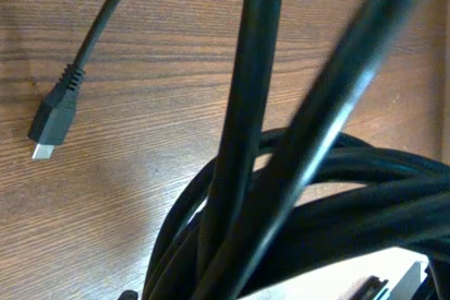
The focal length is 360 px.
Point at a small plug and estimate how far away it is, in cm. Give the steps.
Location: (53, 119)
Edge pixels: (35, 158), (76, 68)
Size in pixels = sqrt((76 - 35)^2 + (158 - 68)^2) = 99 px
Actual size: about 5.5 cm
Depth = focal length * actual size / size in pixels = 360 * 5.5 / 99 = 20.0 cm
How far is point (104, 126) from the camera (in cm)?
21.9
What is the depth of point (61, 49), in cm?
19.8
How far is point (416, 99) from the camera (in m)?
0.593
